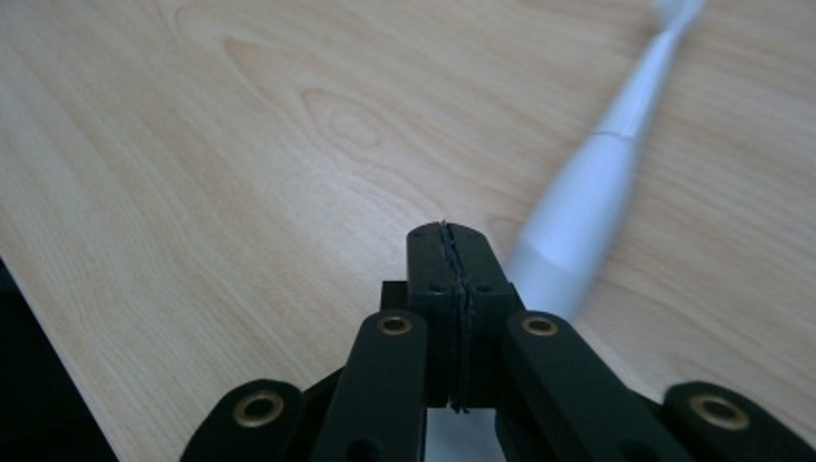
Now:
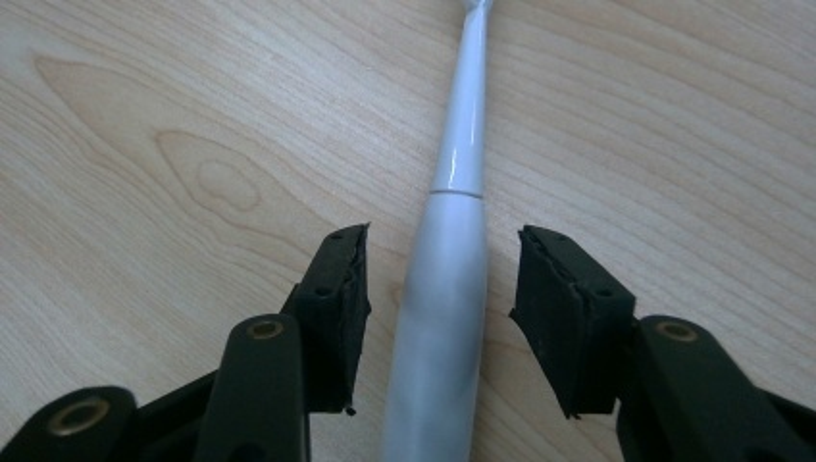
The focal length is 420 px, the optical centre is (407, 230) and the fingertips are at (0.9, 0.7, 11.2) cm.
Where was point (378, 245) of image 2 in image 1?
[480, 185]
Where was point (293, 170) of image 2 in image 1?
[412, 122]
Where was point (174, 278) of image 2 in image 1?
[291, 193]
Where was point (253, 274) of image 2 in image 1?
[362, 196]
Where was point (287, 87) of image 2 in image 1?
[419, 68]
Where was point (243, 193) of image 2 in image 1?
[366, 135]
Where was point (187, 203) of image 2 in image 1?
[317, 139]
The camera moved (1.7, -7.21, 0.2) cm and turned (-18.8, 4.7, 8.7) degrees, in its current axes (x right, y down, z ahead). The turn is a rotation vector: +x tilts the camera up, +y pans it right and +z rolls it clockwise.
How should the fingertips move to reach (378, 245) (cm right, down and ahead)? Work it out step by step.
In image 1: (480, 185)
Lens distortion: small
With the camera's turn undone = (480, 185) rotated by (18.8, -4.7, -8.7) degrees = (431, 27)
Disparity in y = 27 - 245 = -218 px
Pixels from centre = 27 - 230 = -203 px
Depth = (focal length * move down - pixels from centre * move ahead) / disparity = (420 * (-7.21) - (-203) * 0.2) / (-218) = (-3028.2 - (-40.6)) / (-218) = -2987.6 / (-218) = 13.7 cm
Right of the camera = (x - centre x) * depth / focal length = (378 - 407) * 13.7 / 420 = -0.9 cm
Down from the camera = (y - centre y) * depth / focal length = (245 - 230) * 13.7 / 420 = 0.5 cm
Offset = (right, down, depth) - fingertips = (-0.9, 0.5, 13.7) - (0.9, 0.7, 11.2) = (-1.8, -0.2, 2.5) cm
Would closing now pinch that exact spot? no
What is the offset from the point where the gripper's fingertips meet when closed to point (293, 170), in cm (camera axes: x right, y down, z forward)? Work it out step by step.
In image 1: (412, 122)
Lens distortion: small
With the camera's turn undone = (412, 122) rotated by (18.8, -4.7, -8.7) degrees = (345, -42)
Disparity in y = -42 - 170 = -212 px
Pixels from centre = -42 - 230 = -272 px
Depth = (focal length * move down - pixels from centre * move ahead) / disparity = (420 * (-7.21) - (-272) * 0.2) / (-212) = (-3028.2 - (-54.4)) / (-212) = -2973.8 / (-212) = 14.0 cm
Right of the camera = (x - centre x) * depth / focal length = (293 - 407) * 14.0 / 420 = -3.8 cm
Down from the camera = (y - centre y) * depth / focal length = (170 - 230) * 14.0 / 420 = -2.0 cm
Offset = (right, down, depth) - fingertips = (-3.8, -2.0, 14.0) - (0.9, 0.7, 11.2) = (-4.7, -2.7, 2.8) cm
Would closing now pinch that exact spot? no
